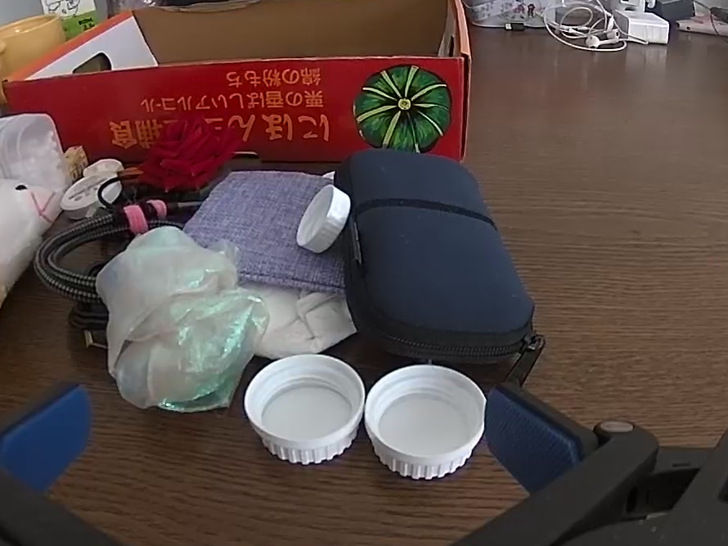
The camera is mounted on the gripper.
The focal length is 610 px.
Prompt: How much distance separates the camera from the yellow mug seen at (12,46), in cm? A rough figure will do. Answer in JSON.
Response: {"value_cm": 57}

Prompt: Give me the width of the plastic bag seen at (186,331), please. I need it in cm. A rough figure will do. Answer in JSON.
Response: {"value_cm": 6}

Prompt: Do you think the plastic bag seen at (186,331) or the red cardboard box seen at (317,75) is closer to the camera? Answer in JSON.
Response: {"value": "plastic bag"}

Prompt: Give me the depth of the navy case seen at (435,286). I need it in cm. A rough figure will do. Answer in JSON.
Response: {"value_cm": 21}

